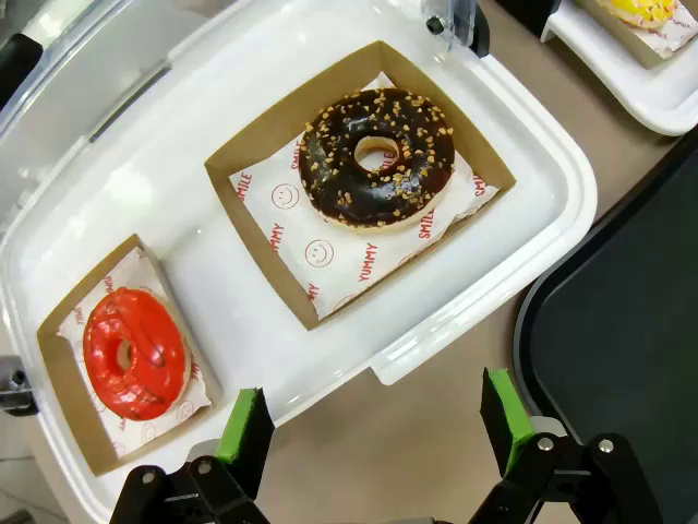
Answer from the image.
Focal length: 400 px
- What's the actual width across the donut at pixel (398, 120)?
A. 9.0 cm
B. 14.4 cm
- A.
